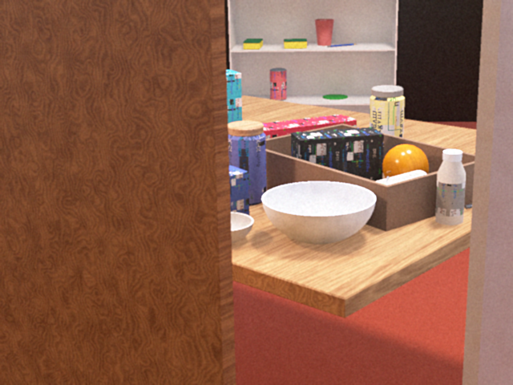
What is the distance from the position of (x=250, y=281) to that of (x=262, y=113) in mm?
1079

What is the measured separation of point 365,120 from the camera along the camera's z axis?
7.147 feet

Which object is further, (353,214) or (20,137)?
(353,214)

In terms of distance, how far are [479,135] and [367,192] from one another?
0.45 meters

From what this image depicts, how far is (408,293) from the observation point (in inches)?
104.67

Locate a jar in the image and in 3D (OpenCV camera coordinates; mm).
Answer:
(249, 155), at (-12, -64, 1501)

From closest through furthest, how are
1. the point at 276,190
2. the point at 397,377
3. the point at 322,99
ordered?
the point at 276,190 → the point at 397,377 → the point at 322,99

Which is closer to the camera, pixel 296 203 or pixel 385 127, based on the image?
pixel 296 203

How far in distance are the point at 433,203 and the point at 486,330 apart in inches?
17.95

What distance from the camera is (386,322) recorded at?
2.47 meters

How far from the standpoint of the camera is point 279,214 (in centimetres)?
130.6

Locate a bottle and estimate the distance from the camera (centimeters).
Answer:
[450, 189], 139.8 centimeters

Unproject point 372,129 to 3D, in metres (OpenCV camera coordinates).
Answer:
(0.220, -0.119, 1.648)

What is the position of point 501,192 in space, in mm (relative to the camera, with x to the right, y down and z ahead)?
(277, 0, 981)

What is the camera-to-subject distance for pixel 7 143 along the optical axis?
3.790ft

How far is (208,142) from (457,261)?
2.15 metres

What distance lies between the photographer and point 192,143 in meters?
0.91

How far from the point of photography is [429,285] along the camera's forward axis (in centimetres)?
270.8

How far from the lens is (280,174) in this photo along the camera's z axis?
1583 millimetres
